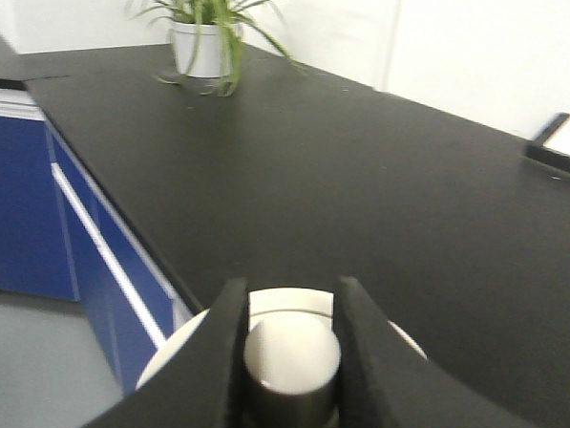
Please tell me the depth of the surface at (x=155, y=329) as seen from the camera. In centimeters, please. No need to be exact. 76 cm.
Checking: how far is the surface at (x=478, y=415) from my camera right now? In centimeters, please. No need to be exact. Its depth is about 7 cm.
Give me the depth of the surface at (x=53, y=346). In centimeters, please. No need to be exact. Roughly 142 cm.
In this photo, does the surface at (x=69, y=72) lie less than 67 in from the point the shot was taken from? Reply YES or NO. YES
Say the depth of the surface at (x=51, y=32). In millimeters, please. I'd say 1359 mm.
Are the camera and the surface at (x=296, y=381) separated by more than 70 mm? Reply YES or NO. YES
